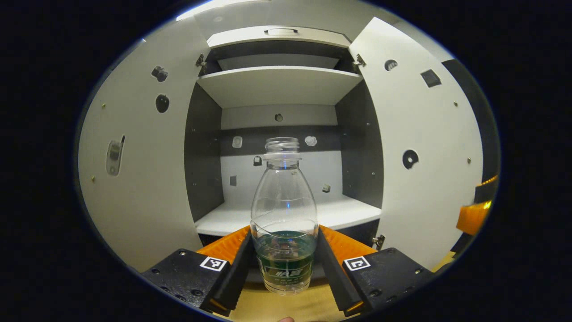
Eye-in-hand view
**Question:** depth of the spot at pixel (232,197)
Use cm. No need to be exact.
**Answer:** 53 cm.

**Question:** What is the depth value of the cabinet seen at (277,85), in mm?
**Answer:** 397 mm.

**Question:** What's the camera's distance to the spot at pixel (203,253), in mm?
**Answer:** 75 mm.

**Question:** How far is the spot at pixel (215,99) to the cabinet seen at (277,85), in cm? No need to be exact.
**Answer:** 24 cm.

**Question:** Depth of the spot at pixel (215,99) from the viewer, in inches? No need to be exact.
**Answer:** 17 in.

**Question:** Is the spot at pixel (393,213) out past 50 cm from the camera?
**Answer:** No.

